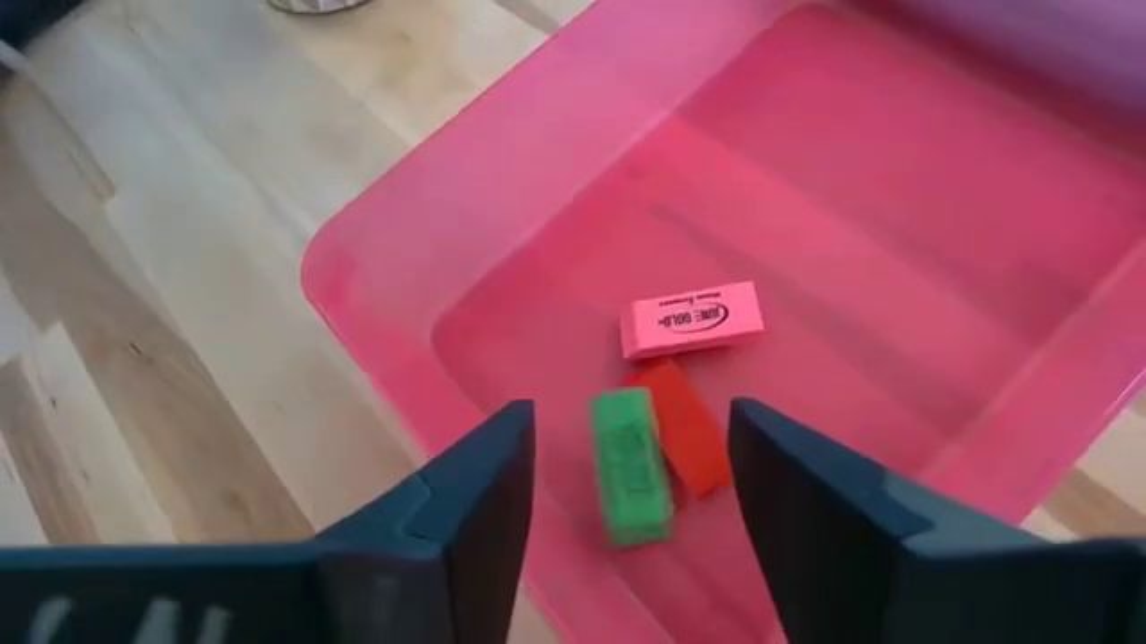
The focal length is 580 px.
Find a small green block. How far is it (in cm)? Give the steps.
Position in the image: (631, 466)
Endpoints: (615, 390), (644, 543)
Apparent size = √((644 - 615)² + (543 - 390)²) = 156 px
Real size ≈ 5.1 cm
Depth = focal length × real size / apparent size = 580 × 5.1 / 156 = 19.0 cm
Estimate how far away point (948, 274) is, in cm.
21.0
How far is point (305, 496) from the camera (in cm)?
22.3
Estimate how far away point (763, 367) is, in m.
0.210
